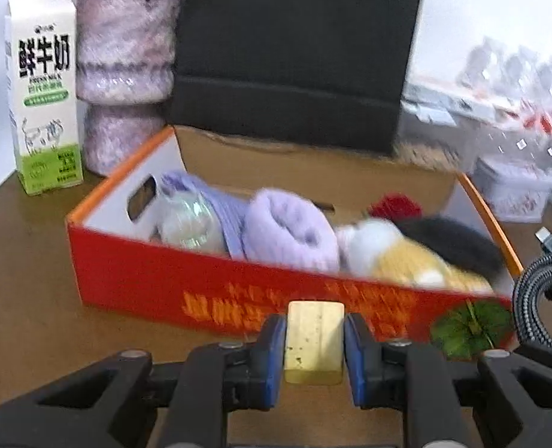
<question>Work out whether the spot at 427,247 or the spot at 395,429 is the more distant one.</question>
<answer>Looks like the spot at 427,247.</answer>
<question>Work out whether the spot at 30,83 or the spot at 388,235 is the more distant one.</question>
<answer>Looks like the spot at 30,83.</answer>
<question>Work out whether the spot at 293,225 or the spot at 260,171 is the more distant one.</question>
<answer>Looks like the spot at 260,171.</answer>
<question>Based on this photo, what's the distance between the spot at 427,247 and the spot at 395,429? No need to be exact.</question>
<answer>About 130 mm, straight-line.</answer>
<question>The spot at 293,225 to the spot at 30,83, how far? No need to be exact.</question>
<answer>Looks like 307 mm.</answer>
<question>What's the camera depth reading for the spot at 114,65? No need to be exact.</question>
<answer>Around 428 mm.</answer>
